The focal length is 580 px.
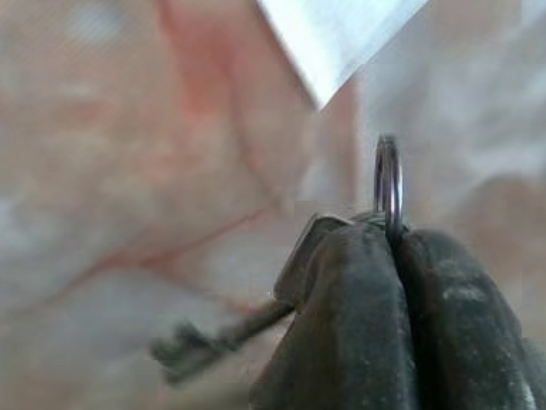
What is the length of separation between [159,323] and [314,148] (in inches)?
2.97

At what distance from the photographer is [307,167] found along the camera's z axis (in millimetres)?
175

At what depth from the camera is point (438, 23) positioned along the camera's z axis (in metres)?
0.163

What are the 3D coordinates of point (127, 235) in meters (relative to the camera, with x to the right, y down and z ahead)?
(-0.043, 0.009, 0.176)

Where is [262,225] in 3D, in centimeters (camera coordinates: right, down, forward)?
(-0.3, 0.7, 18.0)

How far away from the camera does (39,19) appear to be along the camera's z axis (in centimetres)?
15.3

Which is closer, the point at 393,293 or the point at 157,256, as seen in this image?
the point at 393,293

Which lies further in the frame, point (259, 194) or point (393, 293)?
point (259, 194)

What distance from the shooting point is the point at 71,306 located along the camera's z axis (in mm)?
183

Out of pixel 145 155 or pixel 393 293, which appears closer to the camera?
pixel 393 293

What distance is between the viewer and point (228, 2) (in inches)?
6.13

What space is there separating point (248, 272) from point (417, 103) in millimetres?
76

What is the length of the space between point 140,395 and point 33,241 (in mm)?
64

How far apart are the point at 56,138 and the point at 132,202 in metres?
0.027

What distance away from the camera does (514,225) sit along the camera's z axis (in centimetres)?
19.2

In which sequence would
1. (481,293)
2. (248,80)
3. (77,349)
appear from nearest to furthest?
(481,293) < (248,80) < (77,349)

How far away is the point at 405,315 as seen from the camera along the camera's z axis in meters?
0.068

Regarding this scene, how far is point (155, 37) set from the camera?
15.7 centimetres

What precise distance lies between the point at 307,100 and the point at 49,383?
124mm

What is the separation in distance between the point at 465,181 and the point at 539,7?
0.058 metres

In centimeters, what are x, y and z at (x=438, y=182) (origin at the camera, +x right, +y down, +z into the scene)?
(5.4, -0.7, 18.3)

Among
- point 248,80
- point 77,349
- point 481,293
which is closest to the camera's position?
point 481,293

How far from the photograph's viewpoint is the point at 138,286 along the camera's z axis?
183mm
